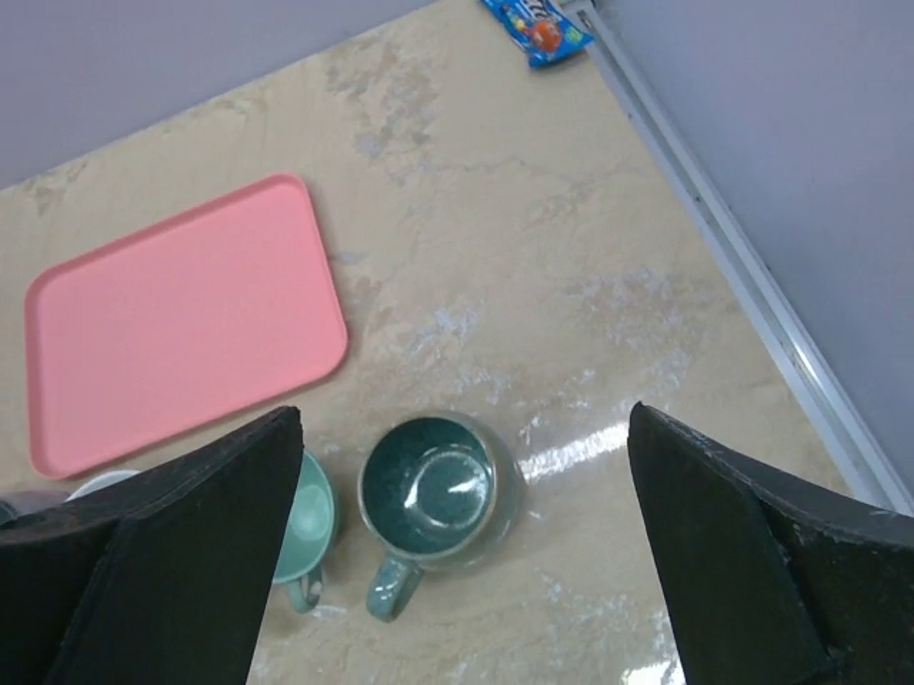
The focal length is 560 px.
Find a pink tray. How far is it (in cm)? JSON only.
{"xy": [204, 314], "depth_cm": 51.8}
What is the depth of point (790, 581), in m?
0.074
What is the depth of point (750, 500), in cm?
8.5
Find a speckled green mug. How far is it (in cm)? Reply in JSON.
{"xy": [439, 481], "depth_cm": 40.5}
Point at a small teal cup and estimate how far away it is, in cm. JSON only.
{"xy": [309, 528], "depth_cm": 43.5}
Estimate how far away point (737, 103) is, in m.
0.438
